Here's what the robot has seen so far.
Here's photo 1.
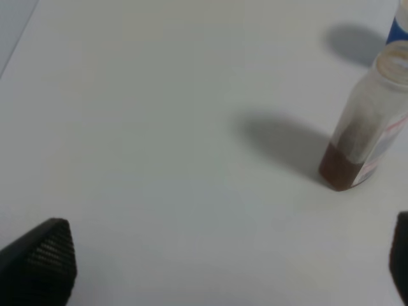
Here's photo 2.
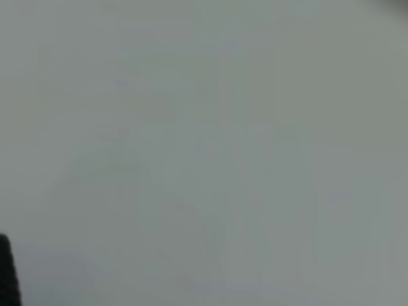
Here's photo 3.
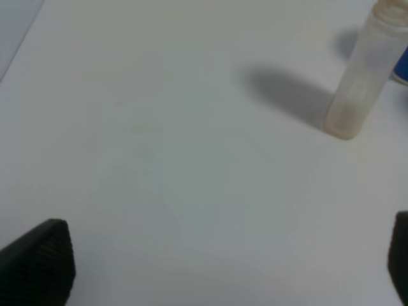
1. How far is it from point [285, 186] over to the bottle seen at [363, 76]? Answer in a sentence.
That's roughly 0.129 m.
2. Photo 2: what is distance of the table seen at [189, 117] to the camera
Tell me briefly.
Maybe 0.409 m.
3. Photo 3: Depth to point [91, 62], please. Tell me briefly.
Close to 0.496 m.
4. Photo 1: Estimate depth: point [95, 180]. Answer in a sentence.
The camera is 0.391 m from point [95, 180].
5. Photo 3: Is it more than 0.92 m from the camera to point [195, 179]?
Nope
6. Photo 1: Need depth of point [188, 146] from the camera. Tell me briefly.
Around 0.422 m.
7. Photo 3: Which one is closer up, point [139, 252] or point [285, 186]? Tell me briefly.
Point [139, 252], by the look of it.
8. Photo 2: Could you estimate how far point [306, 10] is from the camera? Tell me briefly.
Maybe 0.454 m.
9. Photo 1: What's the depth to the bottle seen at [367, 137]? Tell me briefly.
Roughly 0.325 m.
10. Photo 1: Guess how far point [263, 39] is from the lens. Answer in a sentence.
It's roughly 0.542 m from the lens.
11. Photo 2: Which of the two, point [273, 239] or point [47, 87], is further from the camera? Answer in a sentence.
My answer is point [47, 87].
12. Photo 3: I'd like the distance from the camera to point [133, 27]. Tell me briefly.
Somewhere near 0.547 m.
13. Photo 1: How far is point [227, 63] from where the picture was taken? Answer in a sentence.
The depth is 0.509 m.
